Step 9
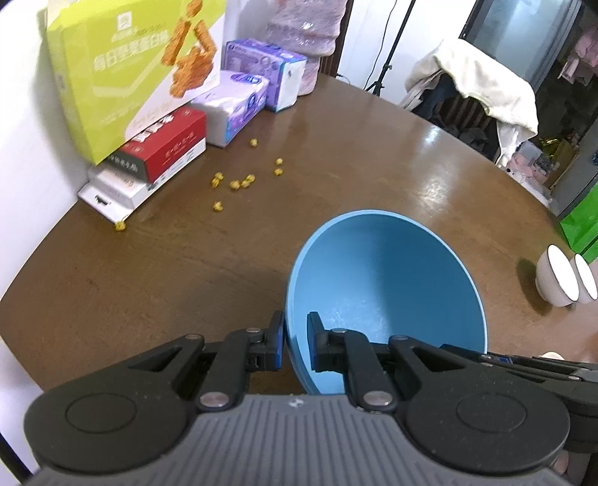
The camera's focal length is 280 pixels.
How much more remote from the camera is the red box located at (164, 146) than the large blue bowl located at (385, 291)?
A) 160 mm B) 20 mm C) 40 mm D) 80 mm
C) 40 mm
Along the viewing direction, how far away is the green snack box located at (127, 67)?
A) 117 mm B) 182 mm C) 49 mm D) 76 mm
B) 182 mm
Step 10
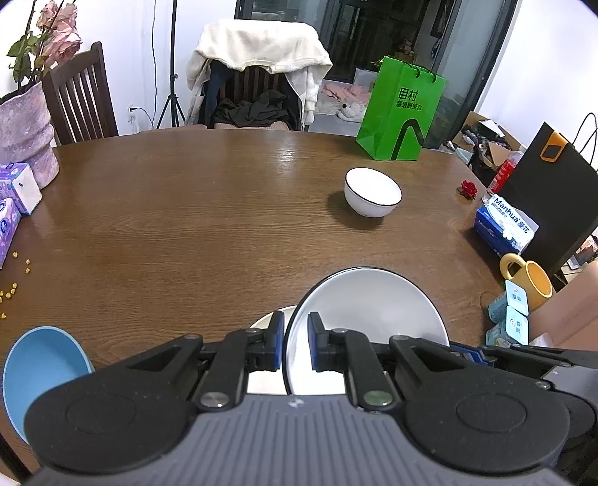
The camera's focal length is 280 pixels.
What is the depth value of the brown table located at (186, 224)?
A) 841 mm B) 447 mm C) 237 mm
B) 447 mm
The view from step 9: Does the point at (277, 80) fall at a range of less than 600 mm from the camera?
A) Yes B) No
A) Yes
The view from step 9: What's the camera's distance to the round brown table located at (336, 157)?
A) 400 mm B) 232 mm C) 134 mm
A) 400 mm
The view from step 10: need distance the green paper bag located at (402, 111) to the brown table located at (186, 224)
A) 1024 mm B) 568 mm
B) 568 mm
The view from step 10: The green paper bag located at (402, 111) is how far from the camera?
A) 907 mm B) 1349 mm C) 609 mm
C) 609 mm
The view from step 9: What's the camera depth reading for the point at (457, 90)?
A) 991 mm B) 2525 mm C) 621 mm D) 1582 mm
A) 991 mm
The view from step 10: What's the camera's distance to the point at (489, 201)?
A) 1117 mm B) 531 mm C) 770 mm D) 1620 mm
B) 531 mm
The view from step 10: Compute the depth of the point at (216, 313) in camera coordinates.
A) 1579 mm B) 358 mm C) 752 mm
B) 358 mm
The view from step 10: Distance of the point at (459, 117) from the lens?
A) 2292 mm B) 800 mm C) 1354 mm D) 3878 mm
A) 2292 mm
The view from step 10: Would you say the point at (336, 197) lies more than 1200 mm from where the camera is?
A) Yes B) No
B) No
